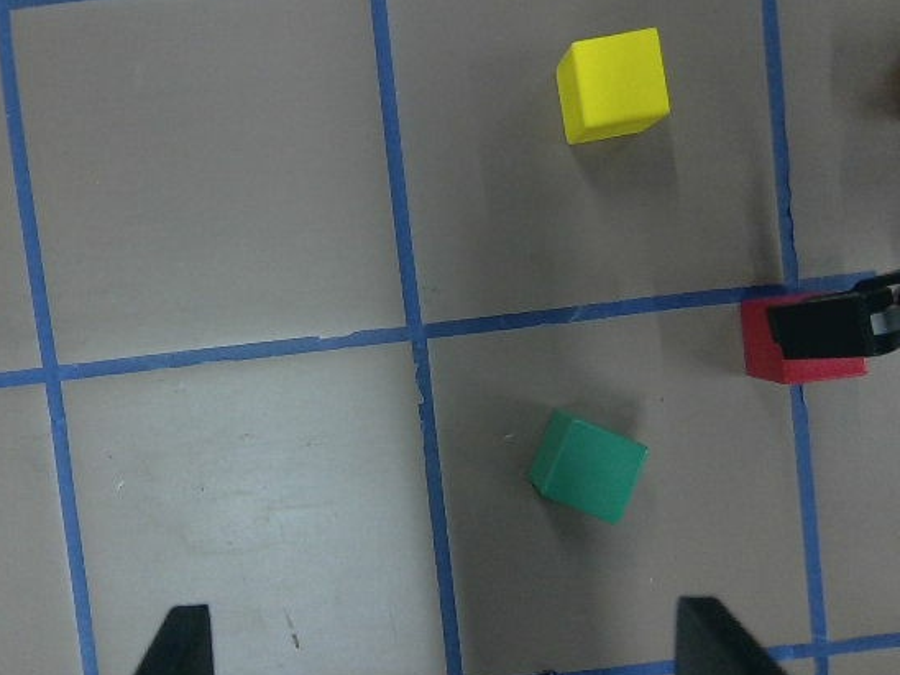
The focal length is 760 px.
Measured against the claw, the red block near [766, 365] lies right.
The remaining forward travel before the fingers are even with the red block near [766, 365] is 30.7 cm.
